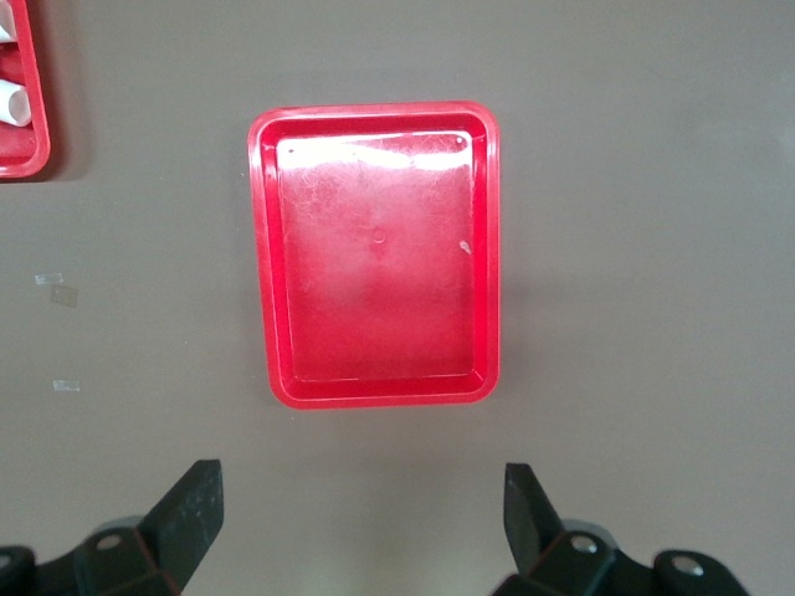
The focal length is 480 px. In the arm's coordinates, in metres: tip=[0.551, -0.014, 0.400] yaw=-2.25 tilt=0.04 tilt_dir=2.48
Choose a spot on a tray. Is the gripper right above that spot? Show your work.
Tray: pixel (377, 198)
Where the gripper would land: (387, 296)
Gap right in the picture ≈ -0.009 m
Gap up in the picture ≈ 0.112 m
Picture right, in the arm's axes = (cos(yaw), sin(yaw)) = (cos(-2.25), sin(-2.25)) = (-0.628, -0.778)
Picture up, in the arm's axes = (-sin(yaw), cos(yaw)) = (0.778, -0.628)
Move = gap right × picture right + gap up × picture up = -0.009 × (-0.628, -0.778) + 0.112 × (0.778, -0.628) = (0.093, -0.063) m
Target = tip + move = (0.551, -0.014) + (0.093, -0.063) = (0.644, -0.077) m
Length of the move = √(0.093² + (-0.063)²) = 0.112 m
Lined up (within 0.02 m)? 0.112 ≥ 0.02, so no
